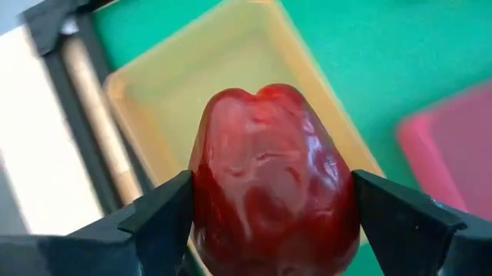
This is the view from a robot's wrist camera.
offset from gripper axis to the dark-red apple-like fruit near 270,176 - 0.2 centimeters to the left, 1.6 centimeters up
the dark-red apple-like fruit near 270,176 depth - 8.3 centimeters
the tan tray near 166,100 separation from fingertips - 23.4 centimeters
